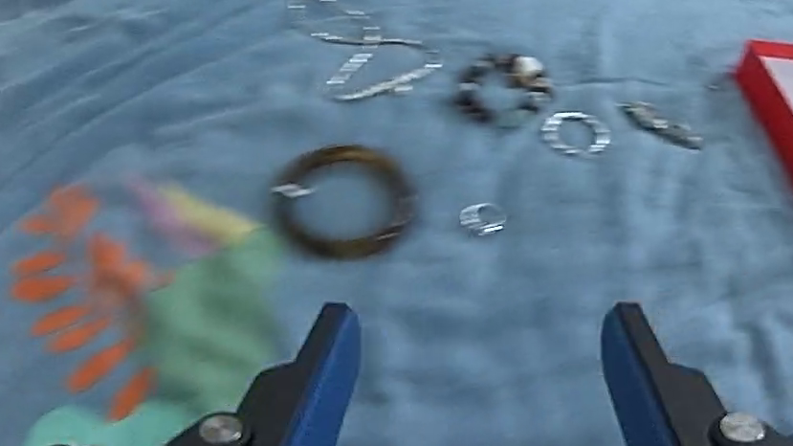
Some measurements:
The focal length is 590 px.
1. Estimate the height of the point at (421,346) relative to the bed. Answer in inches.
0.0 inches
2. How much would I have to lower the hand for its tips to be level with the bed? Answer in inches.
5.8 inches
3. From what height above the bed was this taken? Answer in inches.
10.5 inches
